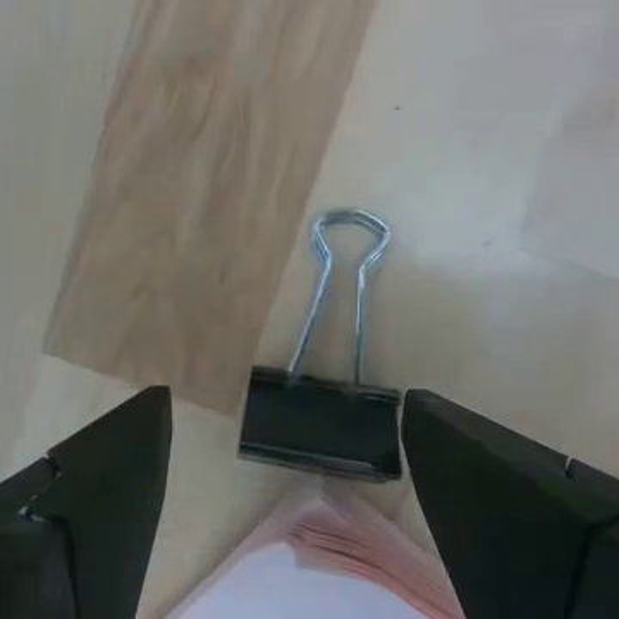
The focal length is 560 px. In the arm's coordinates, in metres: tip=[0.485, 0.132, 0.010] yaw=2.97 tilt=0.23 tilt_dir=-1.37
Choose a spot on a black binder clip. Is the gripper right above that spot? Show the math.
Black binder clip: pixel (320, 423)
Going straight down, the gripper lands at: (289, 390)
Offset right in the picture ~ 0.006 m
Offset up in the picture ~ -0.007 m
Picture right, in the arm's axes = (cos(yaw), sin(yaw)) = (cos(2.97), sin(2.97)) = (-0.985, 0.171)
Picture up, in the arm's axes = (-sin(yaw), cos(yaw)) = (-0.171, -0.985)
Move = offset right * picture right + offset up * picture up = 0.006 * (-0.985, 0.171) + (-0.007) * (-0.171, -0.985) = (-0.005, 0.008) m
New position = tip + move = (0.485, 0.132) + (-0.005, 0.008) = (0.480, 0.140) m
Length of the move = sqrt((-0.005)**2 + 0.008**2) = 0.009 m
Lined up (within 0.02 m)? 0.009 < 0.02, so yes
